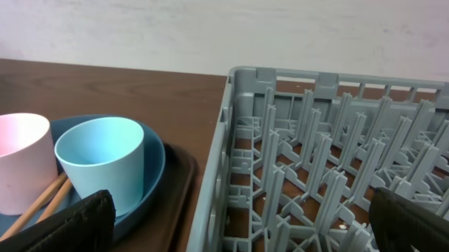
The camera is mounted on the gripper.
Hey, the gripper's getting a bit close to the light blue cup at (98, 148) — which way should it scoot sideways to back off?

right

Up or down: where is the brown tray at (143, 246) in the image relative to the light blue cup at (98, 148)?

down

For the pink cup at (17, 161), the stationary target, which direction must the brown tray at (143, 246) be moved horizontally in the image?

left

